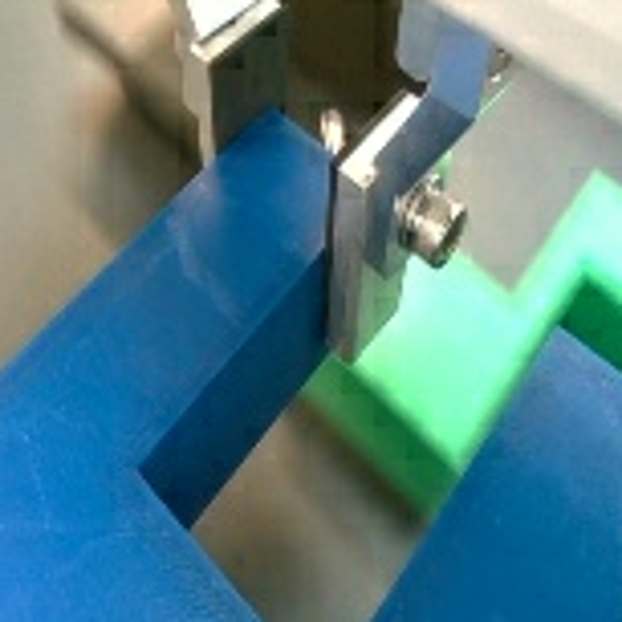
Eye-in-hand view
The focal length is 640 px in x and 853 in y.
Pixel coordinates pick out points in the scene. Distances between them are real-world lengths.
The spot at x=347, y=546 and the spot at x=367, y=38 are 14.8 centimeters apart.
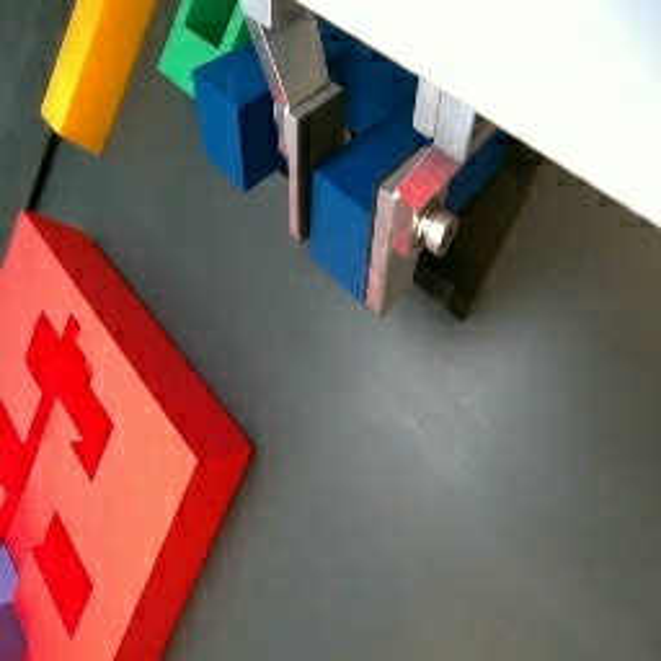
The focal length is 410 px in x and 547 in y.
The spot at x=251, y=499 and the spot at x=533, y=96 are 23.7 centimeters apart.
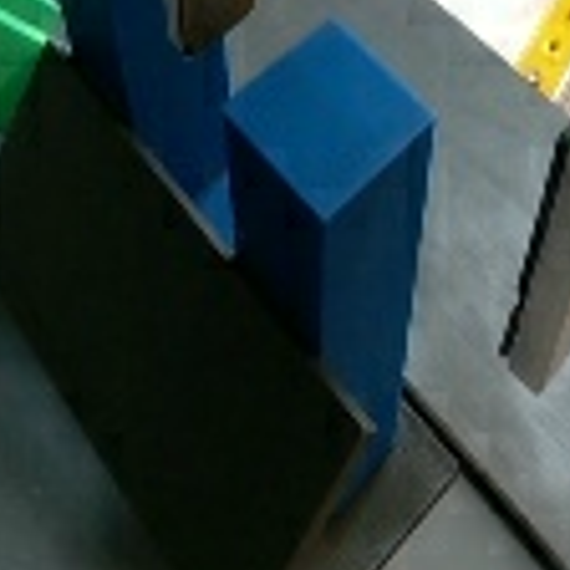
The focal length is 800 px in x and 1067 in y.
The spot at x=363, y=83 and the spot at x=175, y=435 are 7.2 centimeters apart.
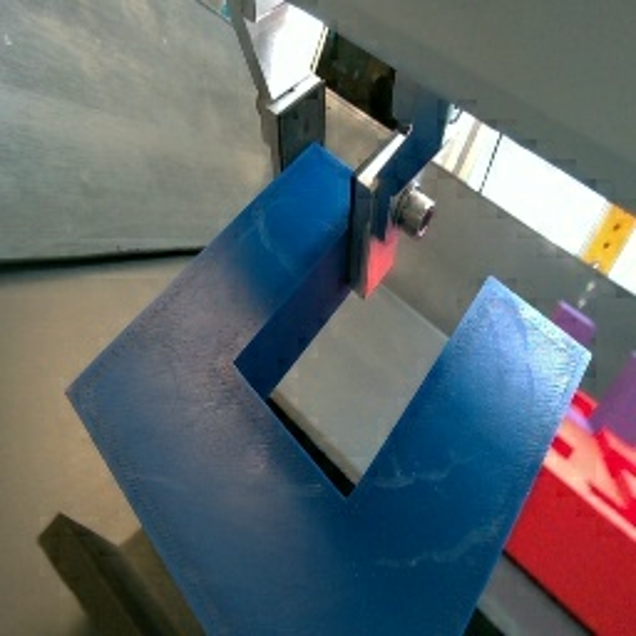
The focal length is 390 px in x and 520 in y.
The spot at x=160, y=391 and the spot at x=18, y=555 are 7.6 centimeters apart.
